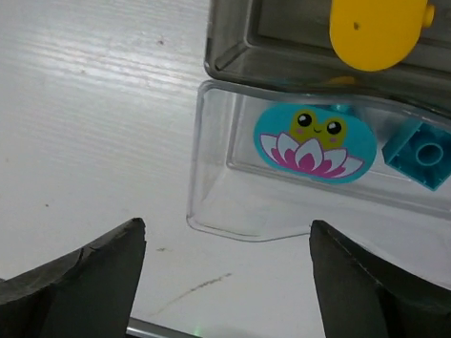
Going by the picture, should the teal square brick at (429, 153) be shifted right or left to make it more off-centre?
A. right
B. left

A

Does the teal square brick at (429, 153) fall inside the right half of the frame?
A. no
B. yes

B

